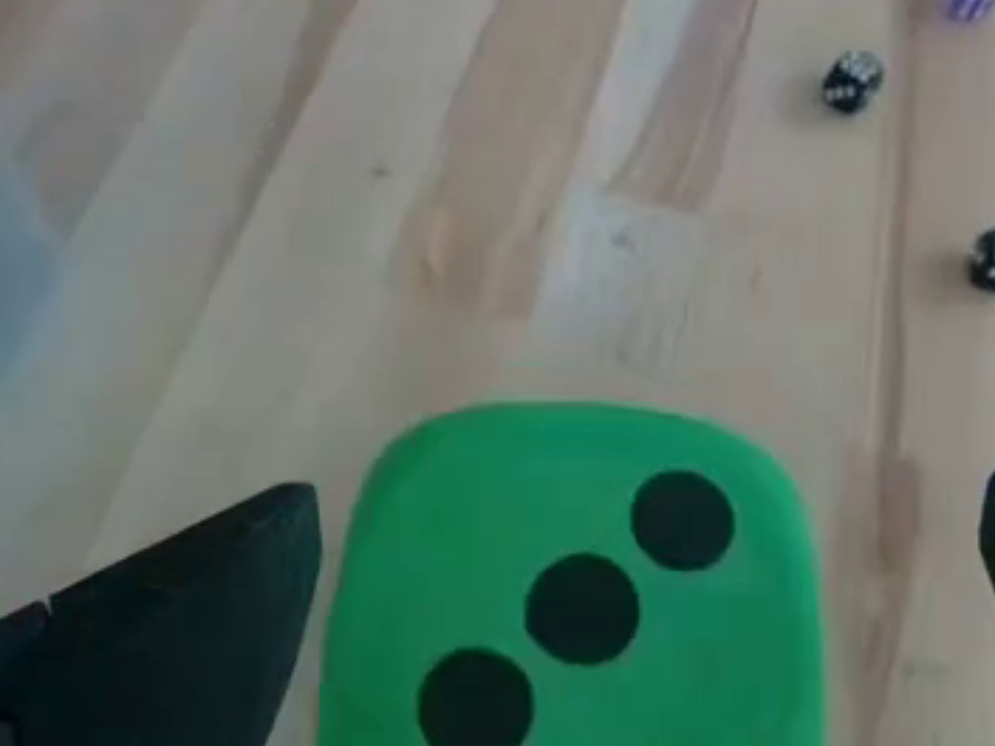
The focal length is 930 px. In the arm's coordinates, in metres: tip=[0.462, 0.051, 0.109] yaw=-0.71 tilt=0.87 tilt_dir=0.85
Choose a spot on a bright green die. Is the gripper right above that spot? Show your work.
Bright green die: pixel (566, 640)
Going straight down, the gripper lands at: (652, 612)
Gap right in the image ≈ -0.013 m
Gap up in the image ≈ -0.005 m
Image right, in the arm's axes = (cos(yaw), sin(yaw)) = (cos(-0.71), sin(-0.71)) = (0.758, -0.652)
Image up, in the arm's axes = (-sin(yaw), cos(yaw)) = (0.652, 0.758)
Move = gap right × image right + gap up × image up = -0.013 × (0.758, -0.652) + (-0.005) × (0.652, 0.758) = (-0.013, 0.005) m
Target = tip + move = (0.462, 0.051) + (-0.013, 0.005) = (0.449, 0.056) m
Distance to move = √((-0.013)² + 0.005²) = 0.014 m
Lined up (within 0.02 m)? 0.014 < 0.02, so yes
